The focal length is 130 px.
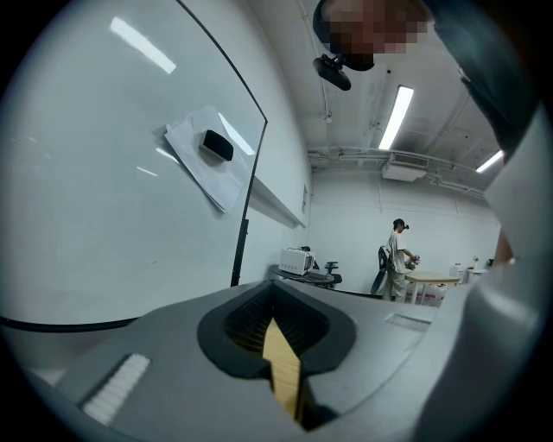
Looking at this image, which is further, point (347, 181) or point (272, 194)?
point (347, 181)

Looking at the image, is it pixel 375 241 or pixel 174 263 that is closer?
pixel 174 263

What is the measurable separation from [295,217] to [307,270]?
0.926 m

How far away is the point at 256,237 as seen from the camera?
4.171 feet

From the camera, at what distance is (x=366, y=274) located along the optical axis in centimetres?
249.2

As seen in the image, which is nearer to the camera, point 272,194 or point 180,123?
point 180,123

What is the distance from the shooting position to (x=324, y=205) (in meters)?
3.125

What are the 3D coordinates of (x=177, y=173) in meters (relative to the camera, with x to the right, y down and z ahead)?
(-0.239, -0.113, 0.267)

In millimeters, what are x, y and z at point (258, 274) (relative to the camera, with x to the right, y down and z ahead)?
(-179, 608, 1363)

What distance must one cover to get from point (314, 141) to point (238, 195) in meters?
2.630

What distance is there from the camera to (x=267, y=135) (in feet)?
3.253

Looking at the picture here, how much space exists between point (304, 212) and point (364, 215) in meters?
1.498

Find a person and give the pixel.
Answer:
[397, 260]

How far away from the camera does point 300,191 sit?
2.205 m

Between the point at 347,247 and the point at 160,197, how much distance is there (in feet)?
10.653

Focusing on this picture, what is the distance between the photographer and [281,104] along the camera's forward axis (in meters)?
1.206

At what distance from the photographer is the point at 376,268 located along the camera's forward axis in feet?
8.027

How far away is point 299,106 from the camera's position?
1689mm
